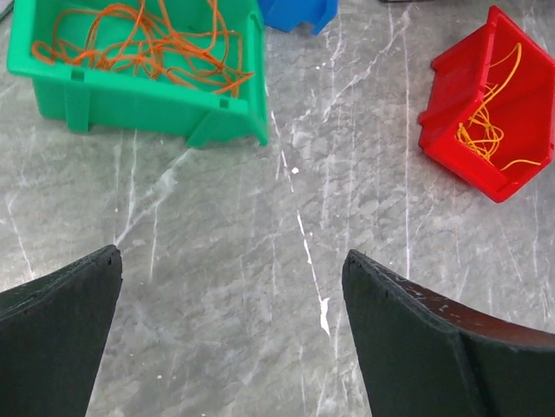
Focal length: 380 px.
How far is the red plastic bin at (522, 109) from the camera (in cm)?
42.4
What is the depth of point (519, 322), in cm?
43.7
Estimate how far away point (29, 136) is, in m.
0.267
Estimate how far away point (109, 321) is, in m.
0.137
